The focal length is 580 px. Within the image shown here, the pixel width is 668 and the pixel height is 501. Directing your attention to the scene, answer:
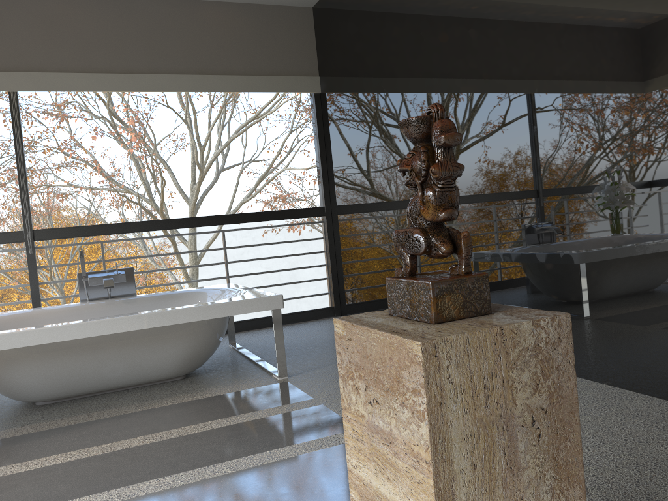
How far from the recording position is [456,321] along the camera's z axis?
3.20ft

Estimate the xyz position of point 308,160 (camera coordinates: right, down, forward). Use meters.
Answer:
(-0.35, -1.14, 7.77)

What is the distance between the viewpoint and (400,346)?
2.94ft

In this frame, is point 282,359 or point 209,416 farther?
point 282,359

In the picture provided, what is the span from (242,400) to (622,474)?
1885mm

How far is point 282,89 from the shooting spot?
543cm

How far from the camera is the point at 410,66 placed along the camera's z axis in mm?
4073

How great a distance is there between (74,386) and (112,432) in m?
0.73

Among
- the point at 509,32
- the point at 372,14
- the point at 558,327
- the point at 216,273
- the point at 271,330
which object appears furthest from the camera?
the point at 216,273

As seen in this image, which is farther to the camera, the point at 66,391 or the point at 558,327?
the point at 66,391

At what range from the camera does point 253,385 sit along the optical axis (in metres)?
3.37

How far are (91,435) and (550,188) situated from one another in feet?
8.43

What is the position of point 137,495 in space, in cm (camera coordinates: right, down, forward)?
(-69, 88, 204)

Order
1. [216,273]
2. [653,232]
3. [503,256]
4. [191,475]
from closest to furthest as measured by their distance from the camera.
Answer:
[191,475] < [653,232] < [503,256] < [216,273]

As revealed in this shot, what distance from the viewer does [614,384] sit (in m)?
2.72

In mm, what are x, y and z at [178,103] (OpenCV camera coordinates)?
(-1891, -1717, 7030)

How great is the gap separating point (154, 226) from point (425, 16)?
9.20 ft

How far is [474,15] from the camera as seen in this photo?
339 cm

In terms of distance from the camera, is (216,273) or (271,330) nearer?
(271,330)

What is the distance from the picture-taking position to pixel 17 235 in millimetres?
4600

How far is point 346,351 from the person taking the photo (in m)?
1.09

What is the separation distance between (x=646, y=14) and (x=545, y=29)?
576 millimetres

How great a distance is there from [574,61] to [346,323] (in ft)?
7.41
